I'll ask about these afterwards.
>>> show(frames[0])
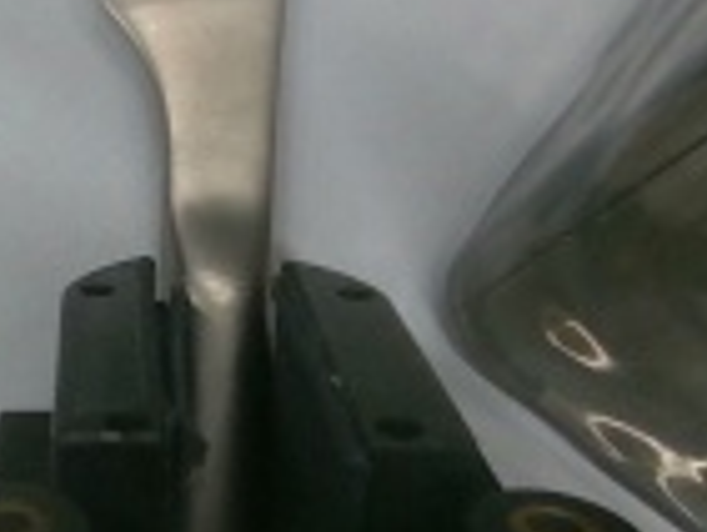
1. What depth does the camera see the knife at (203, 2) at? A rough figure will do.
107 millimeters
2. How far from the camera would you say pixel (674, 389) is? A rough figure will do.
98 millimeters
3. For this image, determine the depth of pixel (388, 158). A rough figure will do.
127 millimeters
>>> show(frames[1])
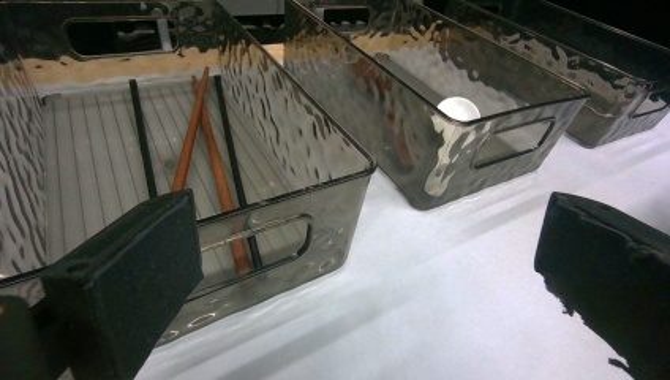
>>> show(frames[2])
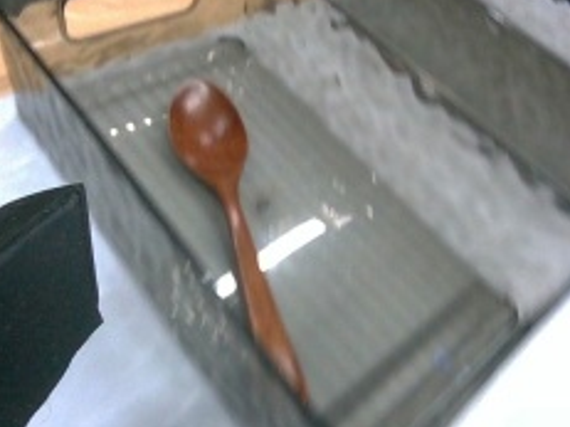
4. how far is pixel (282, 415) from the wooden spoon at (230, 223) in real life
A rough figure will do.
111 millimeters
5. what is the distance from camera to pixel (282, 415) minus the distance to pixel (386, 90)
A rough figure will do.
-107 millimeters
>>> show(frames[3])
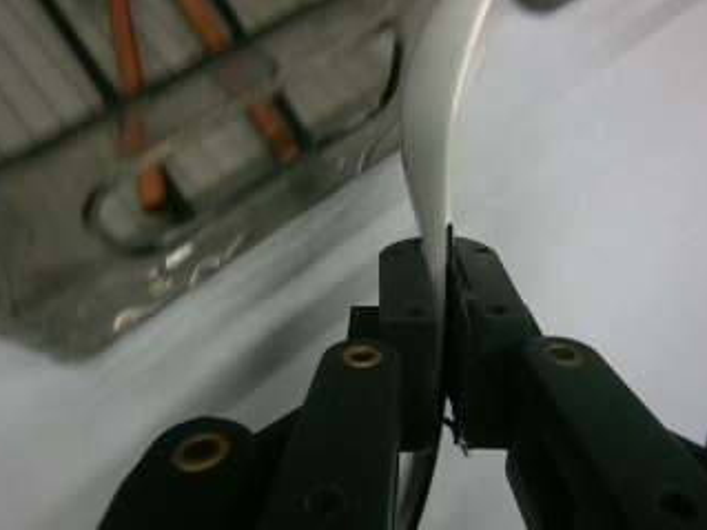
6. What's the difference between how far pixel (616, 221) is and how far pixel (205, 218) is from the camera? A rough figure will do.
42 millimeters
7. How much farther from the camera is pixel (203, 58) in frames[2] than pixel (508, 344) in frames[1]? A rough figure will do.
157 millimeters
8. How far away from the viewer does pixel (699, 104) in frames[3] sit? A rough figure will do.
189 millimeters
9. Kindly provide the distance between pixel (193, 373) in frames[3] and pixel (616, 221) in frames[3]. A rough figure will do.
150 millimeters
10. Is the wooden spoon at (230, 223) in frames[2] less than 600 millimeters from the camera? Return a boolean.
true
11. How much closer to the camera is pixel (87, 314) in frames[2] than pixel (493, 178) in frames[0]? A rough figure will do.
44 millimeters
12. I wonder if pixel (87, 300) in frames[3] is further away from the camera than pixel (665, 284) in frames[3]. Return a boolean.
false
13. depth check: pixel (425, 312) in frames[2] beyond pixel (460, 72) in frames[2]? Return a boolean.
false
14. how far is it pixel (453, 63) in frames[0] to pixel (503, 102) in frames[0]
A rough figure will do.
7 millimeters
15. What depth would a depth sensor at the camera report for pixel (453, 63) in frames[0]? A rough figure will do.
134 millimeters
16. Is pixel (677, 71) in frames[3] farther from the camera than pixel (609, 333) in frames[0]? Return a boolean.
true
